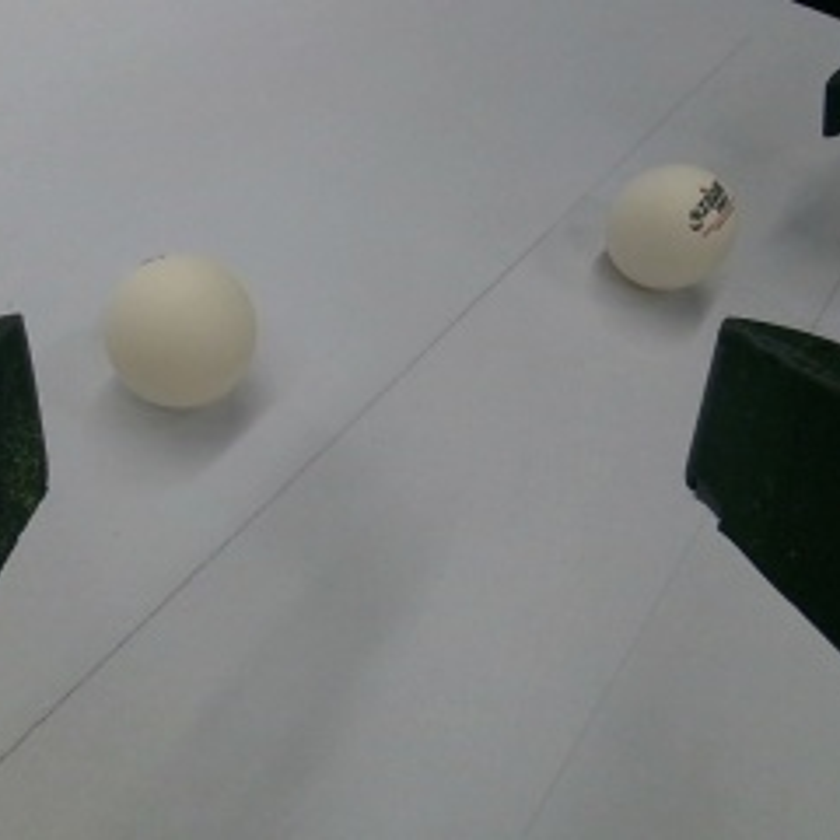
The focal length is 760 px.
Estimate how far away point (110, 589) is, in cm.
17.8
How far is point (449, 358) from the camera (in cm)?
23.4
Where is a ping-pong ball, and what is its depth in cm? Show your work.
Pixel: (670, 218)
Edges: (672, 166), (672, 288)
Apparent size = 288 − 166 = 122 px
Actual size ≈ 3.8 cm
Depth = focal length × actual size / apparent size = 760 × 3.8 / 122 = 23.7 cm
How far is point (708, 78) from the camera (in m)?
0.36
